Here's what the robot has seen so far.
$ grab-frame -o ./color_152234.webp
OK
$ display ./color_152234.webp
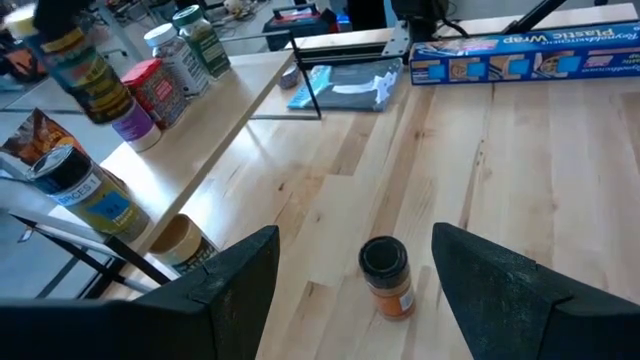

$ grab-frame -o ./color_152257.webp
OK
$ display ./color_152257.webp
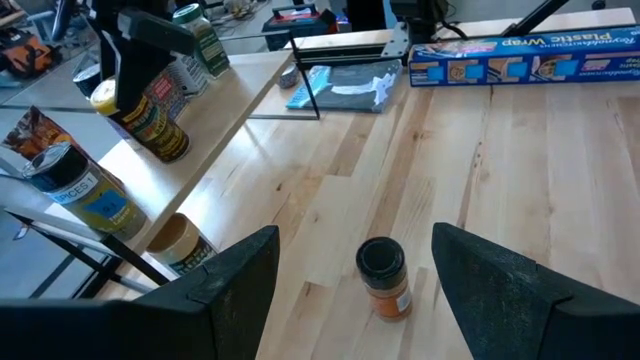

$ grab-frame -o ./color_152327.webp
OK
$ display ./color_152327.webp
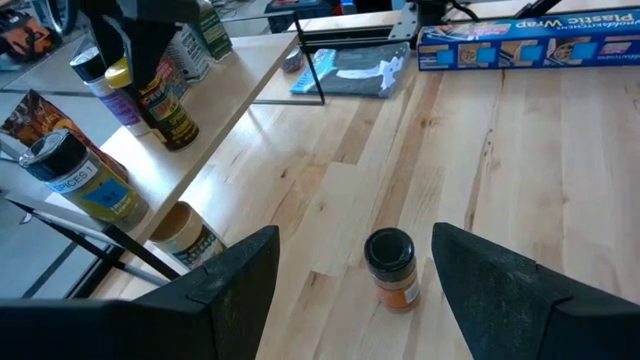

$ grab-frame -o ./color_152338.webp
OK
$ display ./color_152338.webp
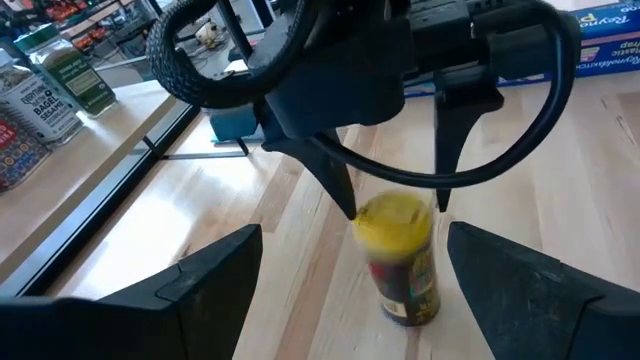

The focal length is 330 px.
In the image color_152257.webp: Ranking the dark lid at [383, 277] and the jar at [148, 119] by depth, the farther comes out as the jar.
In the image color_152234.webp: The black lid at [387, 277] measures 4.3 centimetres across.
